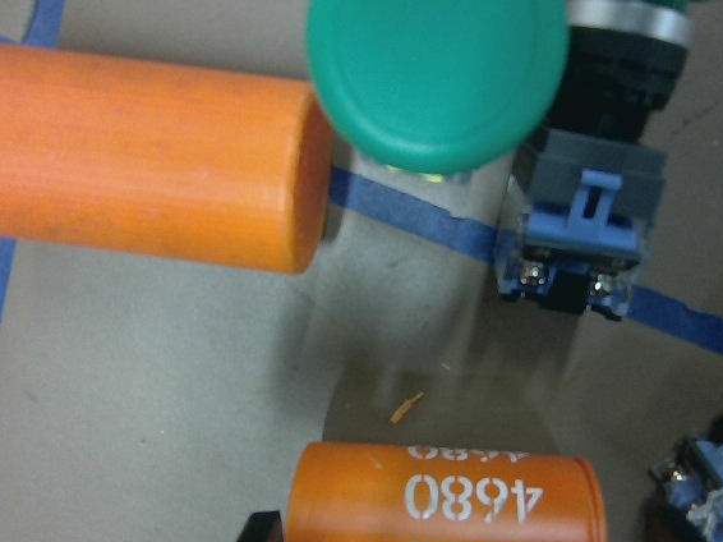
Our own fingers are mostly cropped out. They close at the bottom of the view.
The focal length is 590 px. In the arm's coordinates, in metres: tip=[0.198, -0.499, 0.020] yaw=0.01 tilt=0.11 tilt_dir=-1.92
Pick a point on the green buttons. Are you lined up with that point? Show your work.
Green buttons: pixel (434, 77)
Going straight down, the gripper lands at: (458, 521)
Offset right in the image ≈ -0.004 m
Offset up in the image ≈ 0.106 m
Image right, in the arm's axes = (cos(yaw), sin(yaw)) = (cos(0.01), sin(0.01)) = (1.000, 0.010)
Image up, in the arm's axes = (-sin(yaw), cos(yaw)) = (-0.010, 1.000)
Move = offset right × image right + offset up × image up = -0.004 × (1.000, 0.010) + 0.106 × (-0.010, 1.000) = (-0.005, 0.106) m
New position = tip + move = (0.198, -0.499) + (-0.005, 0.106) = (0.193, -0.393) m
Distance to move = √((-0.005)² + 0.106²) = 0.106 m
Lined up (within 0.02 m)? 0.106 ≥ 0.02, so no
